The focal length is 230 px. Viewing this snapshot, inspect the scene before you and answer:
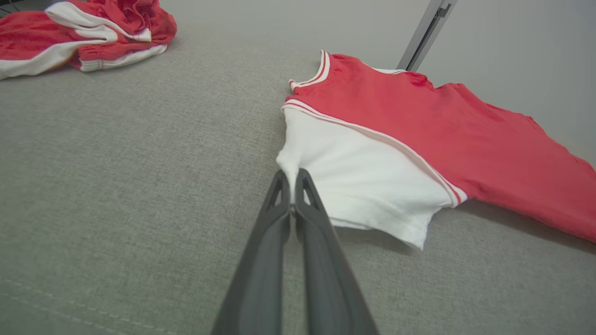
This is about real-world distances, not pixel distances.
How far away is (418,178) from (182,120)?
0.208 m

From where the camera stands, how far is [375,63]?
735mm

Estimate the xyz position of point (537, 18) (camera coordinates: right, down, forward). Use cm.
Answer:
(66.6, -39.7, 58.6)

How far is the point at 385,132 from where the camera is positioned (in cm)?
23.3

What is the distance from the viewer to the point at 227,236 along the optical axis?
146mm

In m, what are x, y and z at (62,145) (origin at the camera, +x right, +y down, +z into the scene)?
(-0.176, -0.012, 0.163)

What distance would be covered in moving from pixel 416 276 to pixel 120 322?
172mm

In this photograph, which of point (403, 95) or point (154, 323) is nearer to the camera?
point (154, 323)

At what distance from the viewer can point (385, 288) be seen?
142mm

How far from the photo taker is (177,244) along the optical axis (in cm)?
13.6

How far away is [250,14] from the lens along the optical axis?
70.2 cm

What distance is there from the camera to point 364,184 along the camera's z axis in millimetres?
166

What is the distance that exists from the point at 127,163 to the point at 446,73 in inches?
34.45

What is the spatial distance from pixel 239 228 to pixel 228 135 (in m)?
0.087

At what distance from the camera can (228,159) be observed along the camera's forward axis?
18.4cm

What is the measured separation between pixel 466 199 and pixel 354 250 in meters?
0.132

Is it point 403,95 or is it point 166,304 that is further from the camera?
point 403,95

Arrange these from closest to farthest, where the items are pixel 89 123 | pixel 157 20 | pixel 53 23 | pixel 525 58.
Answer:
pixel 89 123 → pixel 53 23 → pixel 157 20 → pixel 525 58

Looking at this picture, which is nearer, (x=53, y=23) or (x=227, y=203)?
(x=227, y=203)

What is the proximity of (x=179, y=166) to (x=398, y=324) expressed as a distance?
17.8 centimetres

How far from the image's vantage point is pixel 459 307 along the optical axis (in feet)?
0.465

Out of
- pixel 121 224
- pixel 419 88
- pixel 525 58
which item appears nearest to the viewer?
pixel 121 224

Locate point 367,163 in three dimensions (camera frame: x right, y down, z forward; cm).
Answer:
(5.4, 0.2, 17.7)
